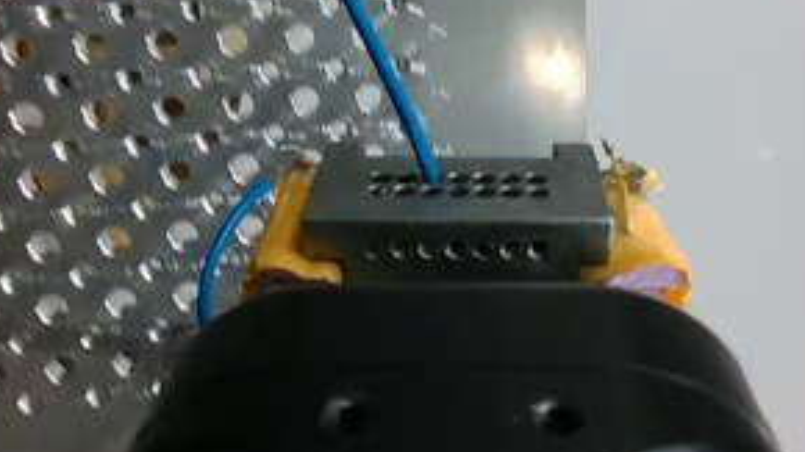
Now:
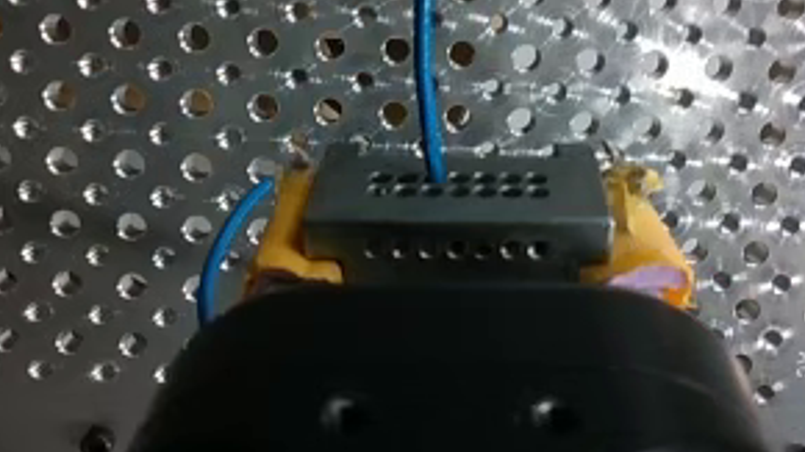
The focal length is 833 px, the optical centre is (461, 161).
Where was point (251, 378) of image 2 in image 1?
on the gripper
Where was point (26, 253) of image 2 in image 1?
out of view
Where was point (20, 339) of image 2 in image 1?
out of view
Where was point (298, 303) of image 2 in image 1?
on the gripper
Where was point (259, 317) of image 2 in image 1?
on the gripper
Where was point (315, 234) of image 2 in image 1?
on the gripper
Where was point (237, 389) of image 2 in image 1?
on the gripper
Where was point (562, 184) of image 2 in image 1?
on the gripper
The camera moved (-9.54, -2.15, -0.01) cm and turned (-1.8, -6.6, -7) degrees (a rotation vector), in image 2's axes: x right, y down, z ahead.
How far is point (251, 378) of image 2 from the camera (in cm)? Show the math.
Match in image 1: it moves with the camera, so can't triangulate
Depth by eye: about 7.8 cm
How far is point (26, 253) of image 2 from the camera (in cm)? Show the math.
Match in image 1: out of view, so can't triangulate
Depth by eye: about 26.5 cm
